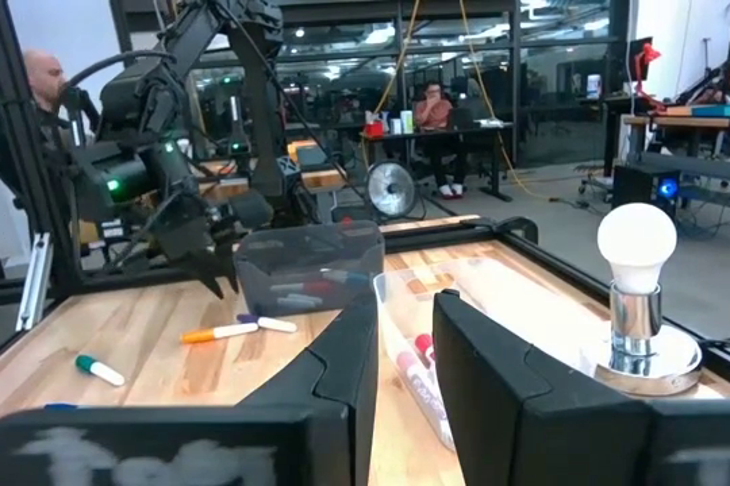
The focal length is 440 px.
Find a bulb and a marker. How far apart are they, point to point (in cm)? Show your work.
Bulb: pixel (636, 228), depth ≈ 35.8 cm
Marker: pixel (89, 365), depth ≈ 46.9 cm
Difference across the image ≈ 53.9 cm
Depth difference = 46.9 − 35.8 = 11.1 cm
Total distance = √(difference across the image² + depth difference²) = √(53.9² + 11.1²) = 55.0 cm
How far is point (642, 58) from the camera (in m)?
3.316
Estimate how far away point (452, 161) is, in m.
4.016
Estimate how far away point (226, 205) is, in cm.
53.8
